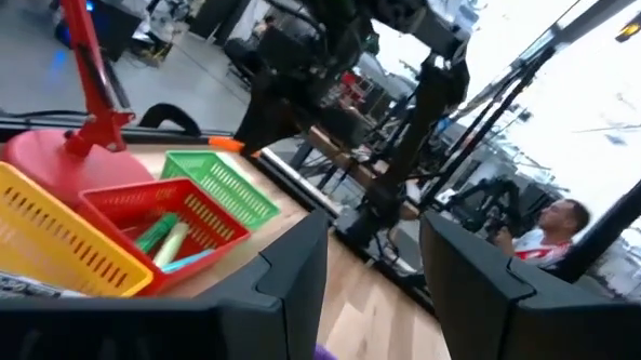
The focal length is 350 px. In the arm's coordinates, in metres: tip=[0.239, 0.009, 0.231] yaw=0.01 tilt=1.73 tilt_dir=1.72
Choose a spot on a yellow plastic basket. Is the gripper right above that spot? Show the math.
Yellow plastic basket: at (56, 251)
Spot straight below the gripper: below the image
Error right in the image ≈ -0.143 m
Error up in the image ≈ 0.156 m
Image right, in the arm's axes = (cos(yaw), sin(yaw)) = (cos(0.01), sin(0.01)) = (1.000, 0.010)
Image up, in the arm's axes = (-sin(yaw), cos(yaw)) = (-0.010, 1.000)
Move = error right × image right + error up × image up = -0.143 × (1.000, 0.010) + 0.156 × (-0.010, 1.000) = (-0.145, 0.155) m
Goal = tip + move = (0.239, 0.009) + (-0.145, 0.155) = (0.094, 0.164) m
Distance to move = √((-0.145)² + 0.155²) = 0.212 m
Lined up (within 0.02 m)? 0.212 ≥ 0.02, so no
